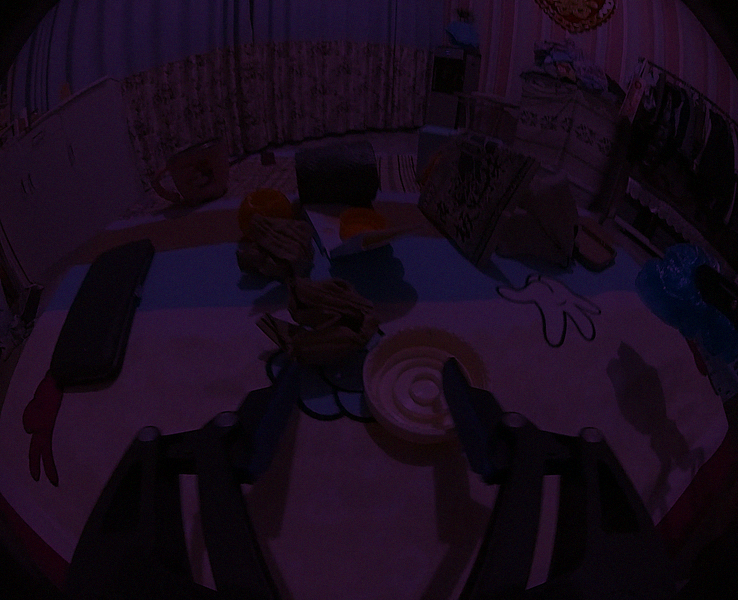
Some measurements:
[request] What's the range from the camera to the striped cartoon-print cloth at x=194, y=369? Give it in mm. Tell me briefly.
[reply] That's 139 millimetres.
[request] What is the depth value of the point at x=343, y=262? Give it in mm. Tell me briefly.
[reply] I'd estimate 214 millimetres.
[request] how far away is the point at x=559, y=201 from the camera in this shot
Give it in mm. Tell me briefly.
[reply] Maybe 193 millimetres.
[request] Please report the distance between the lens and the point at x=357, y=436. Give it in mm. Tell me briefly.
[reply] 120 millimetres from the camera.
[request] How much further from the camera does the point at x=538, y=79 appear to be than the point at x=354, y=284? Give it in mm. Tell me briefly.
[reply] It's 1141 millimetres deeper.
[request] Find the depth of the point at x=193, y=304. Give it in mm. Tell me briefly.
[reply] Its depth is about 175 millimetres.
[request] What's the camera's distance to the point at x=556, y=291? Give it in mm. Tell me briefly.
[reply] Approximately 199 millimetres.
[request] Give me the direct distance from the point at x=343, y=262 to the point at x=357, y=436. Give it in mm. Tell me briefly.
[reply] About 131 millimetres apart.
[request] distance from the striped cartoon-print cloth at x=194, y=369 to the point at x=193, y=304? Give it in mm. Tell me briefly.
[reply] roughly 57 millimetres
